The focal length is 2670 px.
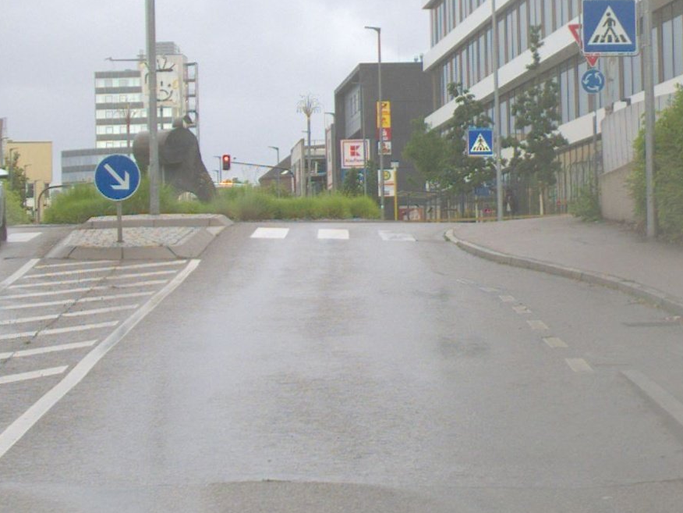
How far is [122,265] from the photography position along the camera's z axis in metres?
32.4

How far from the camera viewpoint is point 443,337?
36806mm

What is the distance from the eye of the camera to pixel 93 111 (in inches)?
1359

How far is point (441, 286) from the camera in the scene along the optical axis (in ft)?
122

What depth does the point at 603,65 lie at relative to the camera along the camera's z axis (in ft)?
147

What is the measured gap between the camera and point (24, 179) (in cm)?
3456

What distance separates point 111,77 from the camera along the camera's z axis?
113ft

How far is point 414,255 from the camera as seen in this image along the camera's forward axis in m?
36.5

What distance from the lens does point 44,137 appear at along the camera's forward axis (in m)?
34.4
